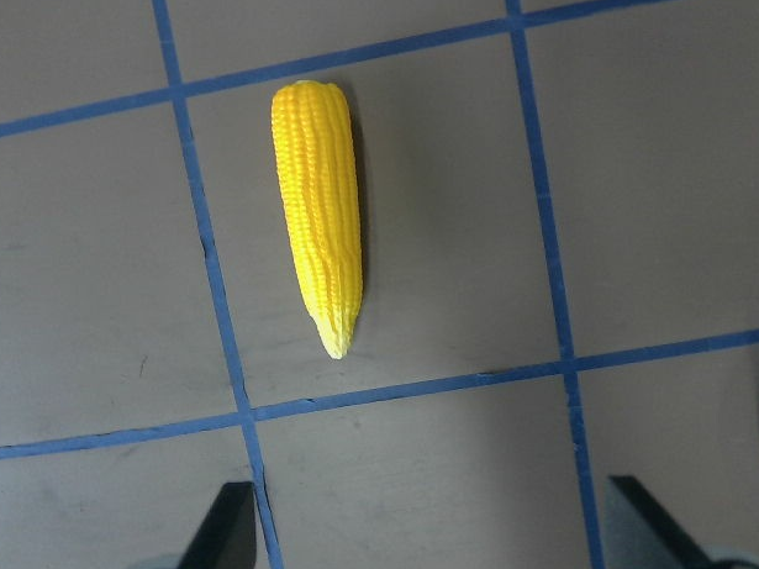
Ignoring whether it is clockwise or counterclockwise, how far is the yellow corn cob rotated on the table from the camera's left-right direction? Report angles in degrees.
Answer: 84 deg
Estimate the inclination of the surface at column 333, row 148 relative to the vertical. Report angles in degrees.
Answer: 52 deg
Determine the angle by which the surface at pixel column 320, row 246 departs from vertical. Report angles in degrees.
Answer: 84 deg
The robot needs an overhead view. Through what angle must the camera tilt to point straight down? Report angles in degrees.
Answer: 8 deg
